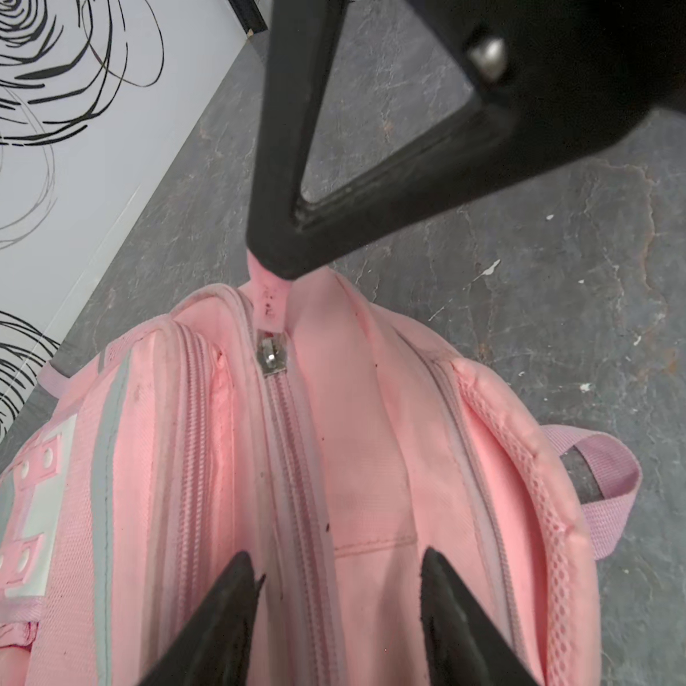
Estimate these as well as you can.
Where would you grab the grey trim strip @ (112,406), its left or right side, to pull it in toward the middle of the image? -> right
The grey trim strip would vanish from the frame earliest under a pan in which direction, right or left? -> right
